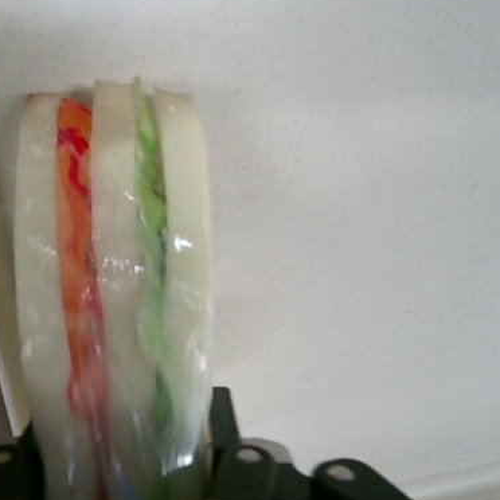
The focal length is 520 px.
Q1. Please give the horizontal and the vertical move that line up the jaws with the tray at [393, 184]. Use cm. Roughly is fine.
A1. The lateral and vertical move bringing the gripper in line with the tray at [393, 184] is 9cm to the right and 7cm up.

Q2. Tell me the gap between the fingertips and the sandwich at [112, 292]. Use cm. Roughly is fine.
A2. The straight-line distance between the gripper tips and the sandwich at [112, 292] is 7cm.

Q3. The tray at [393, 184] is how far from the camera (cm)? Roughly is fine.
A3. The z-distance from the camera to the tray at [393, 184] is 19cm.

